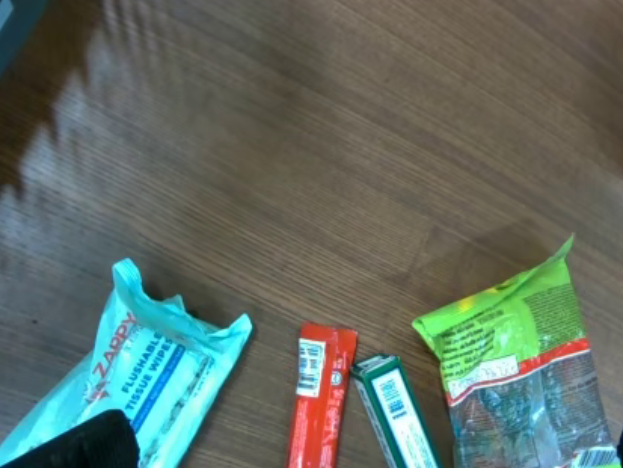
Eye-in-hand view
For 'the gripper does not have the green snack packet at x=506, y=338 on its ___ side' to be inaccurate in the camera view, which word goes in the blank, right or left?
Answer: Right.
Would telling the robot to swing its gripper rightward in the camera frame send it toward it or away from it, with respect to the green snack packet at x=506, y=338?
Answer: Toward it.
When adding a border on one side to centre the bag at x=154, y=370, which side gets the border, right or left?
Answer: Left.
